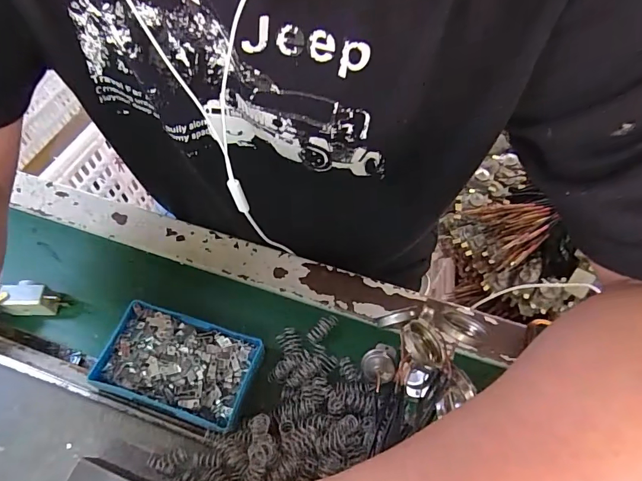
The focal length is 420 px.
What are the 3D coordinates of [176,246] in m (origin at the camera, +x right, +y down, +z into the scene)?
(-0.134, 0.006, 0.390)

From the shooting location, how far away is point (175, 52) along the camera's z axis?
0.252 m

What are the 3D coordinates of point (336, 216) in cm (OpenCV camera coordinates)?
(1.3, -2.0, 35.9)

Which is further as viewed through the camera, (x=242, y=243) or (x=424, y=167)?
(x=242, y=243)

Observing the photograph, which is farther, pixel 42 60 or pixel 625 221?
pixel 42 60

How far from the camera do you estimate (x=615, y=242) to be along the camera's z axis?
0.199 meters

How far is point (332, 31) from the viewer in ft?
0.714

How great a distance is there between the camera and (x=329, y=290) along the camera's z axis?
1.228 feet

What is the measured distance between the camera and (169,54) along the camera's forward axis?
0.252 m

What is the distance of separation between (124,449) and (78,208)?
0.769 ft

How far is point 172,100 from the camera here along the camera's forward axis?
0.896 feet

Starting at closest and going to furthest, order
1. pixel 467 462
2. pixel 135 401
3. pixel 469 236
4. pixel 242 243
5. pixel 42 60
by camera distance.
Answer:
pixel 467 462 → pixel 42 60 → pixel 135 401 → pixel 242 243 → pixel 469 236

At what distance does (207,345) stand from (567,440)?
252 millimetres

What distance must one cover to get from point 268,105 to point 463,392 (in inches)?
8.55

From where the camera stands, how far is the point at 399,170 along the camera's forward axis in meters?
0.298

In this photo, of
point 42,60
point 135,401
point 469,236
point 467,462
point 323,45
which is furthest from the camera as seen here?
point 469,236

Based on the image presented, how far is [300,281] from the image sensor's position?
375 mm

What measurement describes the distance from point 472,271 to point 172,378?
23.29 inches

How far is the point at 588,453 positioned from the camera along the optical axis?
16.6 cm

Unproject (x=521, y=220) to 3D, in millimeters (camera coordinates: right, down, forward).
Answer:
(294, -29, 633)

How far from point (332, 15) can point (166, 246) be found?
261 mm

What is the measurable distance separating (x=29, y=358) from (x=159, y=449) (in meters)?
0.142

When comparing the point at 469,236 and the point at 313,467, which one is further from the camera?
the point at 469,236
